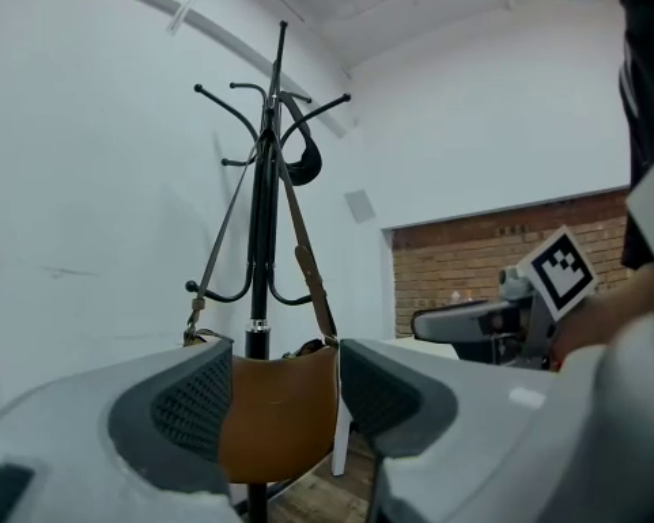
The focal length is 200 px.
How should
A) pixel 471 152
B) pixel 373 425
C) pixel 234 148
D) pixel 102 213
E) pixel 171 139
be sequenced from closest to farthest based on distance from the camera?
1. pixel 373 425
2. pixel 102 213
3. pixel 171 139
4. pixel 234 148
5. pixel 471 152

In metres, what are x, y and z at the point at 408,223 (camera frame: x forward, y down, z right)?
(1.285, -0.236, 0.525)

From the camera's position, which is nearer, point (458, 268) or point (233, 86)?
point (233, 86)

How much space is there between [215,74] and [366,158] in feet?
3.812

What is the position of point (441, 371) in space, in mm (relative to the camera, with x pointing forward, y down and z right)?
(61, 36, 38)

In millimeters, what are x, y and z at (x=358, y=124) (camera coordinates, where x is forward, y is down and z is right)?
(1498, -1123, 294)

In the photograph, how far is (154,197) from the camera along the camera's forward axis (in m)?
0.423

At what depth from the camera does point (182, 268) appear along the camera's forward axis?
0.496 m

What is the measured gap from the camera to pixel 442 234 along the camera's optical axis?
1.266 metres

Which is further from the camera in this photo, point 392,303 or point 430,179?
point 392,303

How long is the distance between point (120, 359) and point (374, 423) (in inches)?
24.32

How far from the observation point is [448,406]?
0.045 meters

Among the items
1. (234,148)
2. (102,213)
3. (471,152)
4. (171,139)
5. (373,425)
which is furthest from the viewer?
(471,152)

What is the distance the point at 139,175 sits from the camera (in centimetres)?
38.3

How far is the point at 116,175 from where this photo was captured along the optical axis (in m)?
0.331

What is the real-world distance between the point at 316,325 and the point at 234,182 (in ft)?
2.440

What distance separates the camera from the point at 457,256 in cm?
121.1

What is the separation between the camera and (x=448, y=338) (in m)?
0.201

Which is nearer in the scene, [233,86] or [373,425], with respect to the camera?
[373,425]

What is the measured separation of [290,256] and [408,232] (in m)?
0.907

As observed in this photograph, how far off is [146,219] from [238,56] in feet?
2.969

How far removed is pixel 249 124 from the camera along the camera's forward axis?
0.399m

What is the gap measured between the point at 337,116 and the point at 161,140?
1.242 metres
